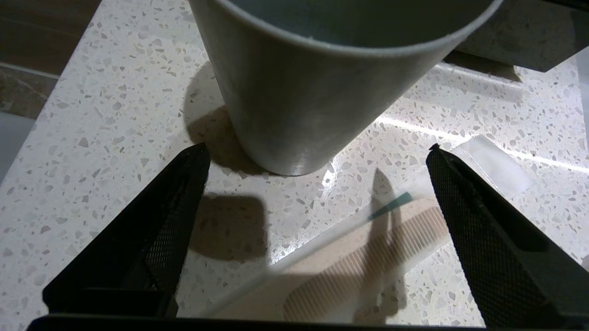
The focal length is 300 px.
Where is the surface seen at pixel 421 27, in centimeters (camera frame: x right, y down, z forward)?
(3.8, -4.2, 9.1)

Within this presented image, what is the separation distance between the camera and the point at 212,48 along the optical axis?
0.237 feet

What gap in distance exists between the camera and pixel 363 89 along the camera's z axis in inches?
2.51

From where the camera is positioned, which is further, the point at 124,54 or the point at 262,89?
the point at 124,54

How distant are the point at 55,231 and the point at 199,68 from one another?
0.361ft

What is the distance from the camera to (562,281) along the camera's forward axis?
6.8cm

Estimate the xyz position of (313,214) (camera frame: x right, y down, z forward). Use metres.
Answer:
(0.010, 0.025, 0.156)

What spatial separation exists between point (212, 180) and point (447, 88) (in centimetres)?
15.3

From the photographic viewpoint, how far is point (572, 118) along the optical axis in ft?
0.643

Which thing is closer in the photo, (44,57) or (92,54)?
(92,54)

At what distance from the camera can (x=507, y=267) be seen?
0.076 metres

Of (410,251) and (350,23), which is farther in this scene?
(410,251)

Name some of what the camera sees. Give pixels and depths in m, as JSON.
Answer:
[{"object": "wrapped comb packet", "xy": [368, 257], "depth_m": 0.151}]

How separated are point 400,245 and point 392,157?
0.049 metres

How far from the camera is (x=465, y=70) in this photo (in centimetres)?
19.6

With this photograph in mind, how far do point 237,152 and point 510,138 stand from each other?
0.547 ft

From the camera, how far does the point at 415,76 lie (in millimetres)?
67

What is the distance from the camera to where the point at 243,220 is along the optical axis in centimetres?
15.0
